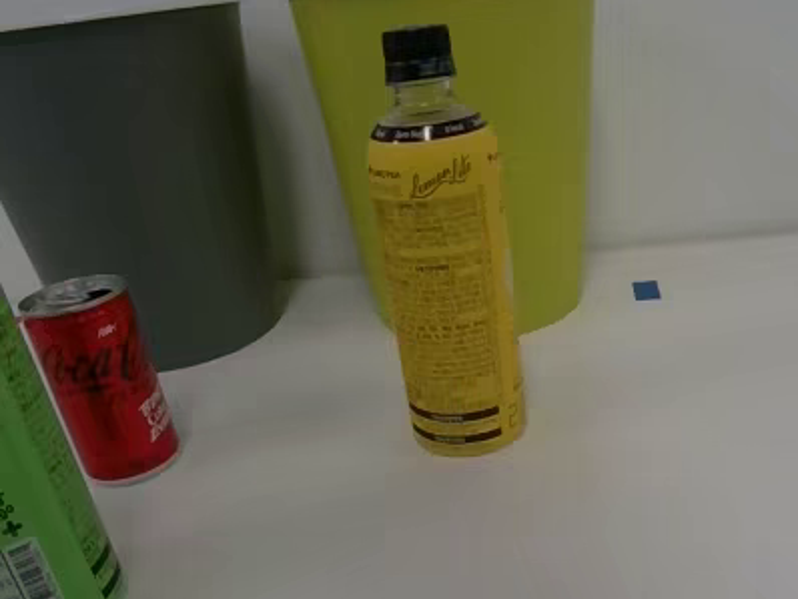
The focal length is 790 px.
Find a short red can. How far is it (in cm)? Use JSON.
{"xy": [105, 379], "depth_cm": 40.0}
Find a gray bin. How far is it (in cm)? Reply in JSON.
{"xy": [131, 181], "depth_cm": 48.7}
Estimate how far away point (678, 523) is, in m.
0.352
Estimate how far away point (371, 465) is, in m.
0.420
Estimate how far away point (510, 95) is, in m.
0.459
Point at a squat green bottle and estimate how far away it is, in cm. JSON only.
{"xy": [41, 511], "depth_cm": 29.8}
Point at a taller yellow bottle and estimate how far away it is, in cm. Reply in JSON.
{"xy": [448, 271], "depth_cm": 36.4}
